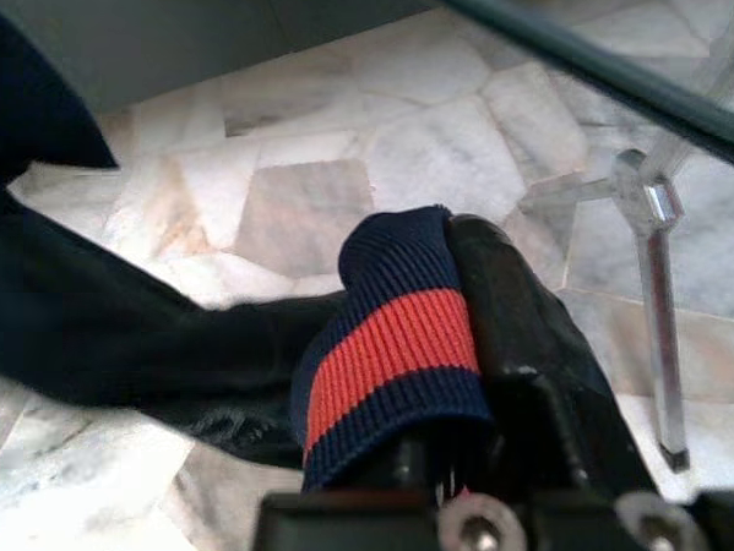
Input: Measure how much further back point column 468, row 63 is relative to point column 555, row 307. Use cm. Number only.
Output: 90.5
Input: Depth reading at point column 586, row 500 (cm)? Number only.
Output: 6.0
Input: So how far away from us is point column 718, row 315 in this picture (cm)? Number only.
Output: 67.3
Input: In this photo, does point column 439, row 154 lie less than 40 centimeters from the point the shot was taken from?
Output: No
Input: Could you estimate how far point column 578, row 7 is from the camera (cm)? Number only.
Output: 98.7
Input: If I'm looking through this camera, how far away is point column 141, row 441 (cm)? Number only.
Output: 80.0
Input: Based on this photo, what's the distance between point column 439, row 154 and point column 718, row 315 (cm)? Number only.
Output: 49.9
